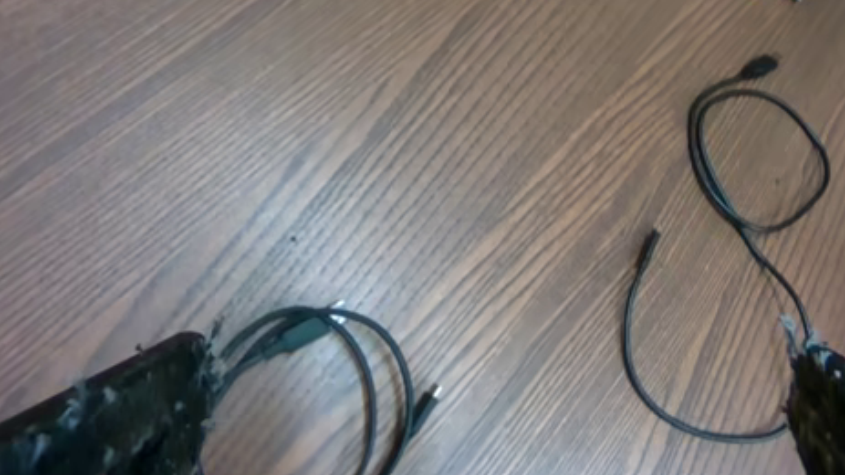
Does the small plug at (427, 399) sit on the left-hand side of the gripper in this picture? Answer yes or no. Yes
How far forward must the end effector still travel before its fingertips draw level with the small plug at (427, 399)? About 7.0 in
